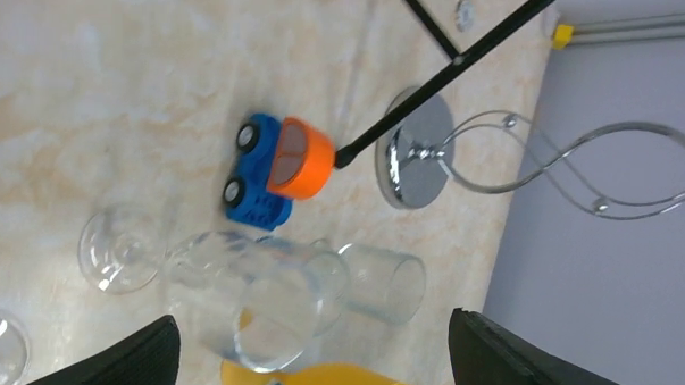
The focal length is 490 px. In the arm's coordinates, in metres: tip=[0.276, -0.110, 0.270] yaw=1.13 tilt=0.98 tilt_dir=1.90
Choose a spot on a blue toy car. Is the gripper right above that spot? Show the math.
Blue toy car: at (257, 208)
Spot straight below the gripper: (33, 220)
Offset right in the picture ≈ 0.171 m
Offset up in the picture ≈ -0.008 m, ignoring height (the point only appears above the landing spot because of the viewpoint)
Picture right, in the arm's axes = (cos(yaw), sin(yaw)) = (cos(1.13), sin(1.13)) = (0.427, 0.904)
Picture up, in the arm's axes = (-sin(yaw), cos(yaw)) = (-0.904, 0.427)
Move = offset right × picture right + offset up × picture up = 0.171 × (0.427, 0.904) + (-0.008) × (-0.904, 0.427) = (0.080, 0.151) m
Target = tip + move = (0.276, -0.110) + (0.080, 0.151) = (0.356, 0.041) m
Distance to move = √(0.080² + 0.151²) = 0.171 m
Lined up (within 0.02 m)? 0.171 ≥ 0.02, so no
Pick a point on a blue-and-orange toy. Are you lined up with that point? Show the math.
Blue-and-orange toy: at (286, 151)
Spot straight below the gripper: (33, 220)
Offset right in the picture ≈ 0.176 m
Offset up in the picture ≈ 0.041 m
Picture right, in the arm's axes = (cos(yaw), sin(yaw)) = (cos(1.13), sin(1.13)) = (0.427, 0.904)
Picture up, in the arm's axes = (-sin(yaw), cos(yaw)) = (-0.904, 0.427)
Move = offset right × picture right + offset up × picture up = 0.176 × (0.427, 0.904) + 0.041 × (-0.904, 0.427) = (0.038, 0.177) m
Target = tip + move = (0.276, -0.110) + (0.038, 0.177) = (0.314, 0.067) m
Distance to move = √(0.038² + 0.177²) = 0.181 m
Lined up (within 0.02 m)? 0.181 ≥ 0.02, so no
